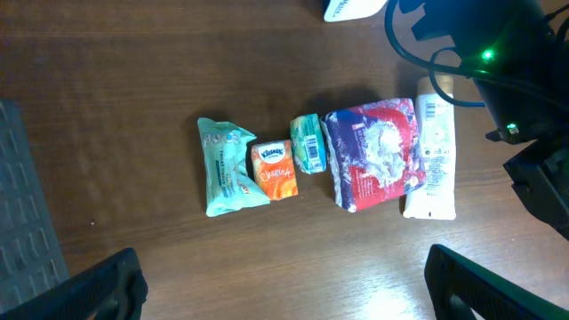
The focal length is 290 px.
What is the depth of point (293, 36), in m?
0.409
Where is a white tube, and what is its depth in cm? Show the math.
Location: (429, 204)
Opposite edges: (429, 81), (429, 218)
Size in the image = 218 - 81 = 137 px
Actual size: about 20.4 cm
Distance from the camera = focal length * actual size / size in the image = 290 * 20.4 / 137 = 43.2 cm
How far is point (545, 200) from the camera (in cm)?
21.6
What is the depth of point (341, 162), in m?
0.372
